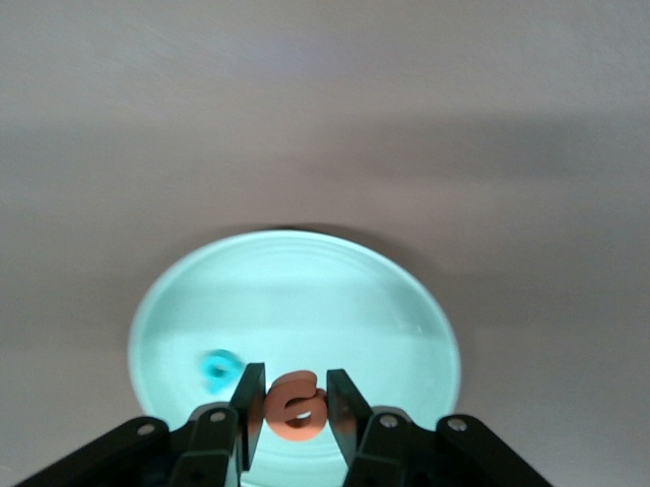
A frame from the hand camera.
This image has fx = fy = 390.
- more distant of the spot at pixel column 121, row 120 / the spot at pixel column 503, row 448: The spot at pixel column 121, row 120
